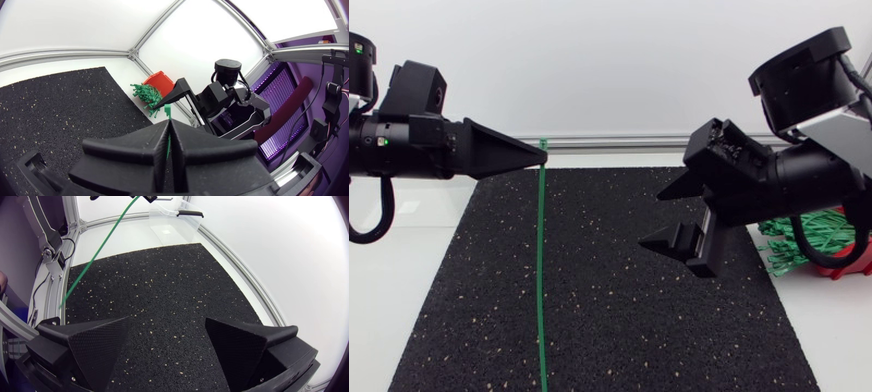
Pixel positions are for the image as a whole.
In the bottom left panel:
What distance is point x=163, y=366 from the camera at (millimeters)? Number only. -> 237
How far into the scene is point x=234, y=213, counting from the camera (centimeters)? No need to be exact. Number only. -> 45
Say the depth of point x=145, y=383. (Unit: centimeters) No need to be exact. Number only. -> 21
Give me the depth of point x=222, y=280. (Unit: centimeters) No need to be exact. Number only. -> 43
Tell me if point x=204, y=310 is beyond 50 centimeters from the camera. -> No.
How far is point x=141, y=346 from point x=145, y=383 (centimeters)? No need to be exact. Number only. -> 9
